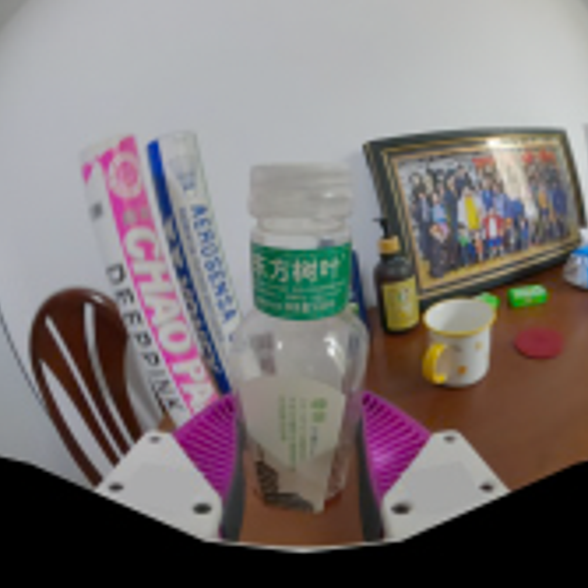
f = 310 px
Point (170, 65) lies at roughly 504 mm from the camera.
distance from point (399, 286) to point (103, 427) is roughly 728 mm
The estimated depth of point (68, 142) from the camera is 541 mm.
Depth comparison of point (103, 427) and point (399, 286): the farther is point (103, 427).
